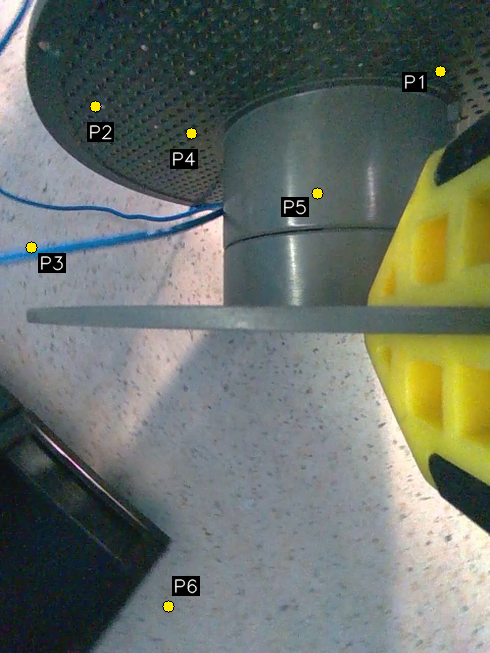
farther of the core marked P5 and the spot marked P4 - The spot marked P4.
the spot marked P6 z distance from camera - 0.25 metres.
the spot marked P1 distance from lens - 0.11 metres.
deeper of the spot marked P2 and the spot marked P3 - The spot marked P3.
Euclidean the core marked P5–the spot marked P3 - 0.24 metres.
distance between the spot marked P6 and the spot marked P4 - 0.27 metres.
